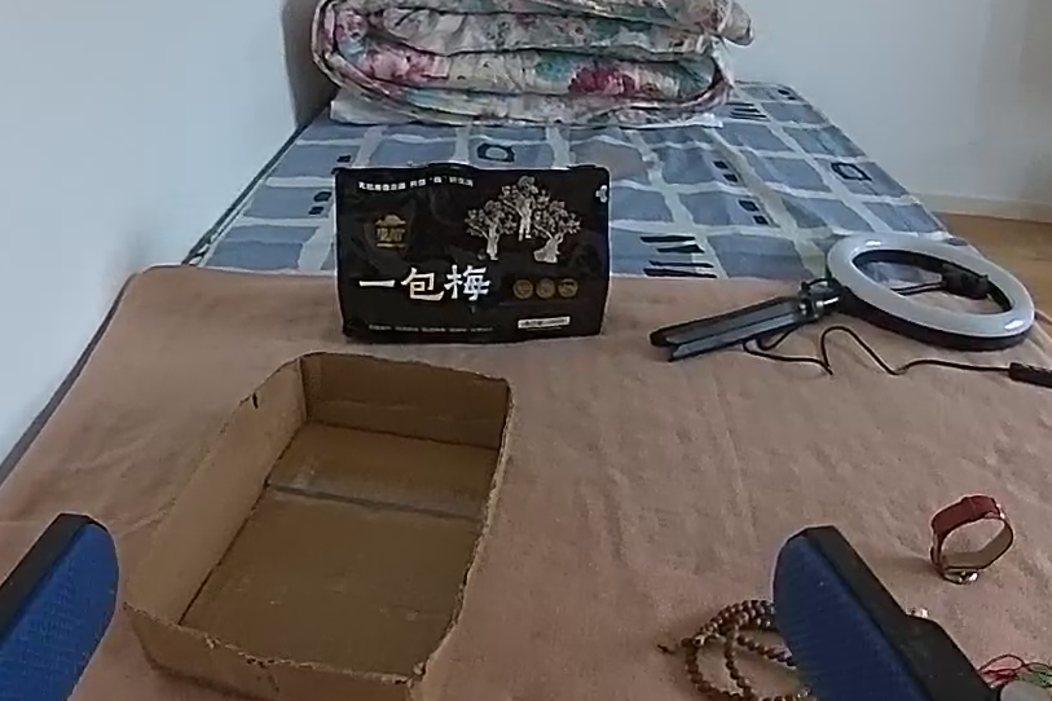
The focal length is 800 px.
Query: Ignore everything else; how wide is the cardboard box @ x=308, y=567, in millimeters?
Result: 179 mm
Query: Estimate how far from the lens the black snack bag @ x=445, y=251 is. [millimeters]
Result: 671 mm
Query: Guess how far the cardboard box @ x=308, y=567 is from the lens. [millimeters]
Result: 461 mm
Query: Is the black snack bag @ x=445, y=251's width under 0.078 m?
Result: Nope
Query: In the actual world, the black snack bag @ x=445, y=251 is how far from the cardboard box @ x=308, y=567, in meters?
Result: 0.304 m
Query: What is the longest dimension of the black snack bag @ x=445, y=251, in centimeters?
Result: 23.1 cm
